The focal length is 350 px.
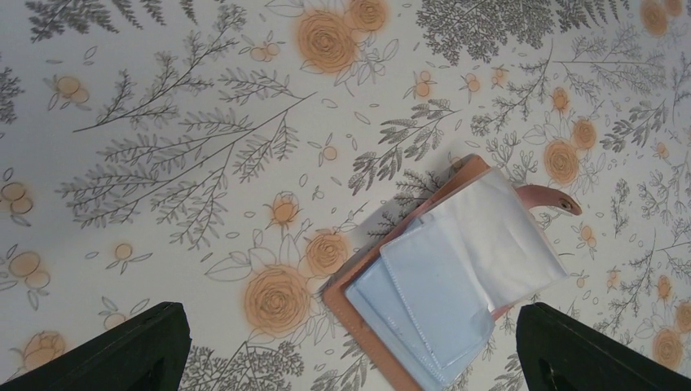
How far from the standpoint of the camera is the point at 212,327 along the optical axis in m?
0.20

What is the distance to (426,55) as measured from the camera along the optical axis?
0.27m

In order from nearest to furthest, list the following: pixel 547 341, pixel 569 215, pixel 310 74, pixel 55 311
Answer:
1. pixel 547 341
2. pixel 55 311
3. pixel 310 74
4. pixel 569 215

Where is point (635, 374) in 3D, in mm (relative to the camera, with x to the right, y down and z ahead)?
(47, 29, 57)

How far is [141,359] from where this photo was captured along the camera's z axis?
0.07 m

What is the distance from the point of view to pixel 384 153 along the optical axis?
24.6 cm

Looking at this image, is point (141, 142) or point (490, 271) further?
point (490, 271)

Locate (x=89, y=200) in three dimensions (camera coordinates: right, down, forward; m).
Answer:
(-0.138, 0.003, 0.186)

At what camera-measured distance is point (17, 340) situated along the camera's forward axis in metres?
0.17

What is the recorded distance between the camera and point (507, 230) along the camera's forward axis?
23.7 centimetres

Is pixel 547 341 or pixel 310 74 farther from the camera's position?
pixel 310 74

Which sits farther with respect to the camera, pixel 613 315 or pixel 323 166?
pixel 613 315

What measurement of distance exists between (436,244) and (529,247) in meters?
0.06

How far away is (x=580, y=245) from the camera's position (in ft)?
0.98

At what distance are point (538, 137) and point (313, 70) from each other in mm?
195

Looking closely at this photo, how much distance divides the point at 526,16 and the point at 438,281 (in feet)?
0.80

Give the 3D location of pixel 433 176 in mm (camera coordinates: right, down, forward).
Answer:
(63, -13, 257)

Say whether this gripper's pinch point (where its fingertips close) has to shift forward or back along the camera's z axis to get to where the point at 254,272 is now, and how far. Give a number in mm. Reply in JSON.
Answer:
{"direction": "forward", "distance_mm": 115}

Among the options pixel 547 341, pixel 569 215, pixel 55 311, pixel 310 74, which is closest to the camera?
pixel 547 341

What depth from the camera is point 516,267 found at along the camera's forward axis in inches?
9.42

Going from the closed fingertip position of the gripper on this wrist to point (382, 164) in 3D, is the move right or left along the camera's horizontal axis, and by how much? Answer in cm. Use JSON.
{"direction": "right", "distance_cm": 2.3}

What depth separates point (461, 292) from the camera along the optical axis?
9.44 inches

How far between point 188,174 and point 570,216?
0.30 metres

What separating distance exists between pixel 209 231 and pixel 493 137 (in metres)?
0.22

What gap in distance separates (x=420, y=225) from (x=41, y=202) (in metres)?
0.22

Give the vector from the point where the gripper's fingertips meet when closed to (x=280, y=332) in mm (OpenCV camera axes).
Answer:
(-42, 49, 116)

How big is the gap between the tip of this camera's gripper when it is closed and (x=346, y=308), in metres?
0.13
